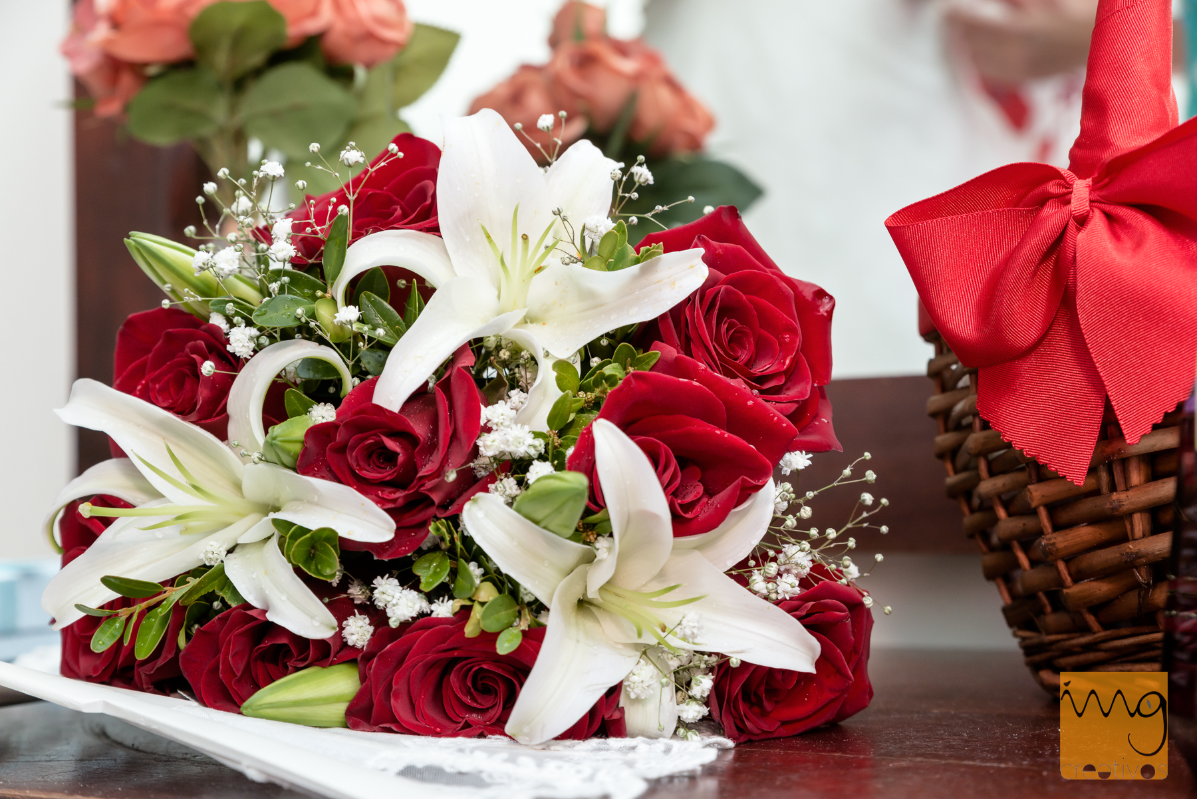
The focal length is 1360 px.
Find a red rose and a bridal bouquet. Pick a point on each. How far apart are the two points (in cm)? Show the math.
Red rose: pixel (455, 683), depth ~ 48.4 cm
Bridal bouquet: pixel (468, 464), depth ~ 48.4 cm
Gap in the image plane ~ 7.8 cm
Depth gap = 48.4 - 48.4 = 0.0 cm
Straight-line distance = sqrt(gap in the image plane**2 + depth gap**2) = sqrt(7.8**2 + 0.0**2) = 7.8 cm
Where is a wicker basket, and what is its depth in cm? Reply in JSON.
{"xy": [1064, 532], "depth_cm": 52.7}
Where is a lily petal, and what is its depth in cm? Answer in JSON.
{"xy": [128, 562], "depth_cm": 51.2}
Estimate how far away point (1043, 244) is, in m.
0.510
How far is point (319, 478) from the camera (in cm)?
49.0
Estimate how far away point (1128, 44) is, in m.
0.523
